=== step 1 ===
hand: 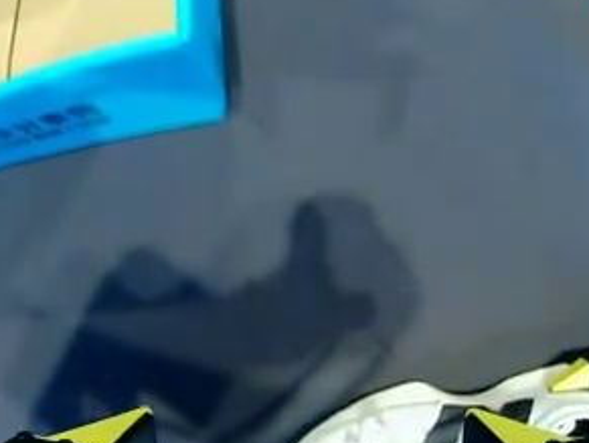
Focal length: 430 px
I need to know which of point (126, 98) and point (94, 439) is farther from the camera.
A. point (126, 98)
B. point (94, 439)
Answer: A
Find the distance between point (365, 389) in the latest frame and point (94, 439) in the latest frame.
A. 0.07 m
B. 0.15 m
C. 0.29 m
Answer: C
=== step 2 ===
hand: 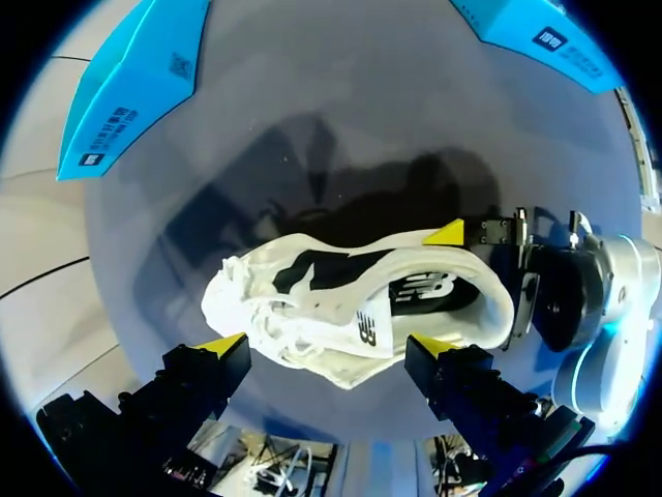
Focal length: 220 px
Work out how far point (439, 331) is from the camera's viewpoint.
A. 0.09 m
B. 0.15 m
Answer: B
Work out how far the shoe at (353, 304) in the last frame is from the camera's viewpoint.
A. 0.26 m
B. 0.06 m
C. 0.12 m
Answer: C
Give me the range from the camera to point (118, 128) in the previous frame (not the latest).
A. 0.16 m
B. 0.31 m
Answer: B
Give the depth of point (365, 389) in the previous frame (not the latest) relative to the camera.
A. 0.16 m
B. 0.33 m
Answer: B
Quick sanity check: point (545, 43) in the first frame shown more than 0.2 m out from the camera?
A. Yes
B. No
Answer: A
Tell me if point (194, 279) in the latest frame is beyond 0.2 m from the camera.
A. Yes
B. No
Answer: A
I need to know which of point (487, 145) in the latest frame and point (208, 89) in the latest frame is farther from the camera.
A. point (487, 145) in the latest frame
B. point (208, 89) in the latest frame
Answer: B
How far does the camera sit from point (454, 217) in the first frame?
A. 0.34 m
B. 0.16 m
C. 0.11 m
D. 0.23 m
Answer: A
